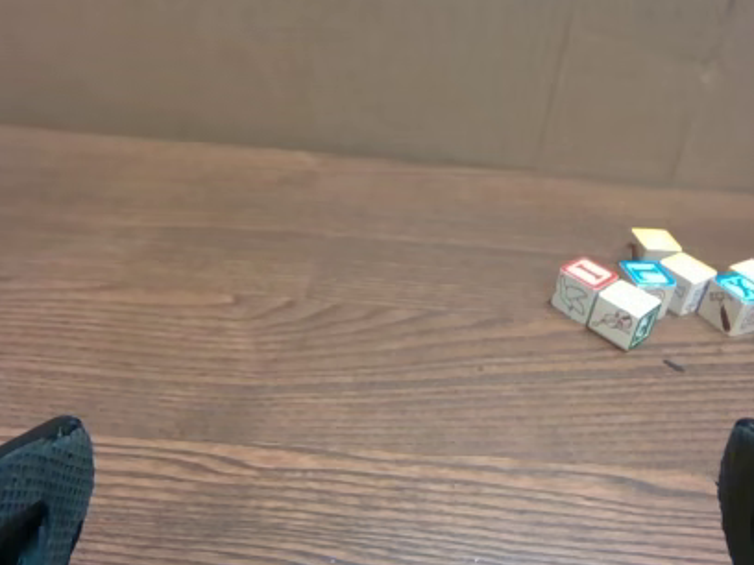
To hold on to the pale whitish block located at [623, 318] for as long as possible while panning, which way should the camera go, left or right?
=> Right.
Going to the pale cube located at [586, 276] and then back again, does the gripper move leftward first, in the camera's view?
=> No.
